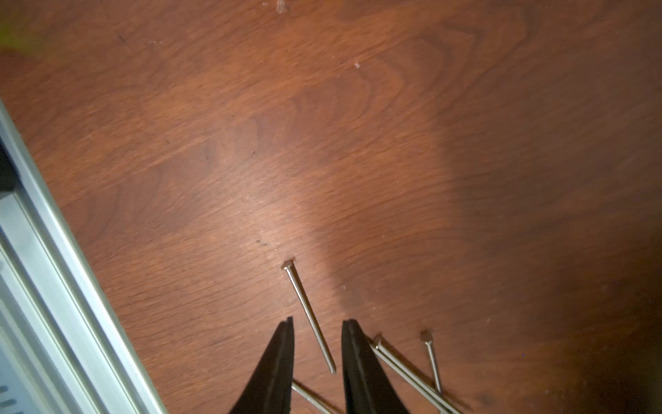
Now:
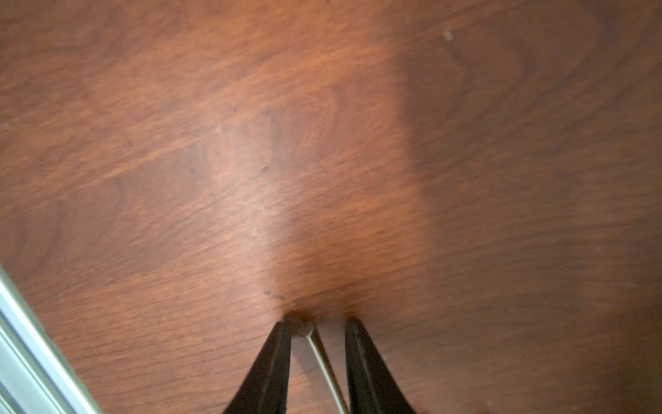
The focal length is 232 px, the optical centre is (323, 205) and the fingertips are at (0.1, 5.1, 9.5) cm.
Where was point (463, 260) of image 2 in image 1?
[388, 207]
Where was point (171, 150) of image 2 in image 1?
[194, 144]
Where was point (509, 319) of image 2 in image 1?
[427, 249]
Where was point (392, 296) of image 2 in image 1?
[343, 238]
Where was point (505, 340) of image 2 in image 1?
[427, 266]
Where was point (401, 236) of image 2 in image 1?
[345, 193]
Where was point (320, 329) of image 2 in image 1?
[297, 267]
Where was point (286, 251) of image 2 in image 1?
[269, 209]
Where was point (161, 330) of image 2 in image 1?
[183, 277]
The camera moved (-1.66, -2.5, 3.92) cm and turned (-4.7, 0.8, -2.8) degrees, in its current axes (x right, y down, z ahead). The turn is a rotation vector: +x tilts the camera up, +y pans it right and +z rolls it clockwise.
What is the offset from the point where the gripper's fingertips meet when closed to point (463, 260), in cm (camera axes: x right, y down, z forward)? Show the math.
Same point in image 1: (388, 207)
Lens distortion: small
Without the rotation = (388, 207) rotated by (4.7, -0.8, 2.8) degrees = (385, 191)
Shift in x = 385 - 463 = -78 px
Pixels from centre = 385 - 323 = 62 px
Depth = (focal length · move right - pixels from centre · move ahead) / shift = (232 · (-1.66) - 62 · 3.92) / (-78) = (-385.12 - 243.04) / (-78) = -628.16 / (-78) = 8.1 cm
Right of the camera = (x - centre x) · depth / focal length = (463 - 323) · 8.1 / 232 = 4.9 cm
Down from the camera = (y - centre y) · depth / focal length = (260 - 205) · 8.1 / 232 = 1.9 cm
From the fingertips = (right, down, depth) - fingertips = (4.9, 1.9, 8.1) - (0.1, 5.1, 9.5) = (4.8, -3.2, -1.4) cm
Is that point where the fingertips would close? no
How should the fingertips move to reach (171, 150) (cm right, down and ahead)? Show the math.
Same point in image 1: (194, 144)
Lens distortion: small, but non-square pixels can throw off triangulation
Depth ≈ 7.6 cm
Right of the camera = (x - centre x) · depth / focal length = (171 - 323) · 7.6 / 232 = -5.0 cm
Down from the camera = (y - centre y) · depth / focal length = (150 - 205) · 7.6 / 232 = -1.8 cm
From the fingertips = (right, down, depth) - fingertips = (-5.0, -1.8, 7.6) - (0.1, 5.1, 9.5) = (-5.1, -6.9, -1.9) cm
Is that point where the fingertips would close? no
